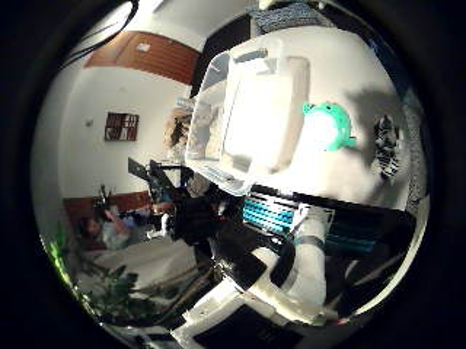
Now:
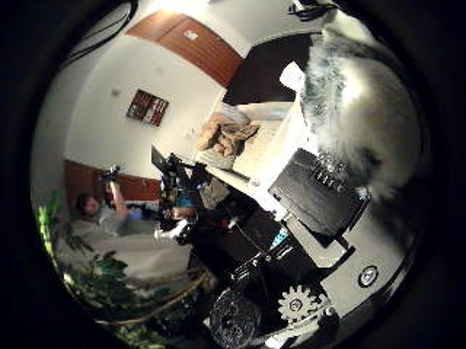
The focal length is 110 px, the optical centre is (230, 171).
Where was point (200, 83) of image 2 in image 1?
[163, 88]
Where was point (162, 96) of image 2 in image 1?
[130, 111]
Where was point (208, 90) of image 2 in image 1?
[173, 92]
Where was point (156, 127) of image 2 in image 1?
[133, 141]
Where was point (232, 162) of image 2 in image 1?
[203, 149]
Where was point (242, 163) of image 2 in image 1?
[211, 147]
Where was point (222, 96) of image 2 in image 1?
[188, 93]
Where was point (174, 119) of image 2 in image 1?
[148, 130]
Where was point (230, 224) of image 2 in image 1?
[219, 210]
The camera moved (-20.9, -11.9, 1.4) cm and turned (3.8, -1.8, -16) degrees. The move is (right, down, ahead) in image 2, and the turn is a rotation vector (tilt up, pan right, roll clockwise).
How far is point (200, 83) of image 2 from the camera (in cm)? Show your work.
In image 1: (163, 88)
Lens distortion: too large to triangulate
Estimated depth ≈ 198.6 cm
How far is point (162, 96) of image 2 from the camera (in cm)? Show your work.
In image 1: (130, 111)
Lens distortion: too large to triangulate
Estimated depth ≈ 162.7 cm
